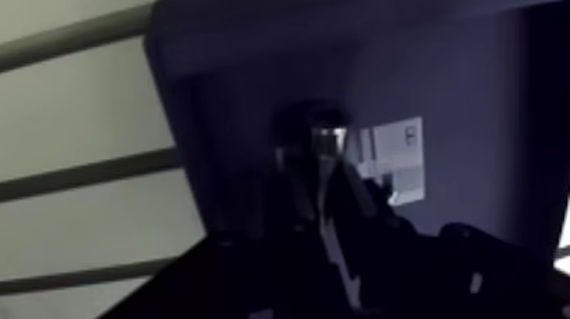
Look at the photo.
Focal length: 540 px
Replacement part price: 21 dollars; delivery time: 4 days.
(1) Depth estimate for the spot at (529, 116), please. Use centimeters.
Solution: about 18.1 centimeters
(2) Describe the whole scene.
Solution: A dark gripper reaches toward a dark bluish-purple surface that has a pale label with markings on it. To the left is a light background crossed by dark, slightly slanted bands. The image is dim and blurry.
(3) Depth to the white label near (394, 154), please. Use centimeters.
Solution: about 18.3 centimeters
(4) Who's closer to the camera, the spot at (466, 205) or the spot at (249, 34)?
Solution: the spot at (249, 34)
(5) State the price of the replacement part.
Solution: The replacement part costs 21 dollars.
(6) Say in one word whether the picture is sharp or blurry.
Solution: Blurry
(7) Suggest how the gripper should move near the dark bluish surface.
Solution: Slowly, avoiding hard contact.
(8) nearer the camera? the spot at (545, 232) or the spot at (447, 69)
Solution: the spot at (447, 69)
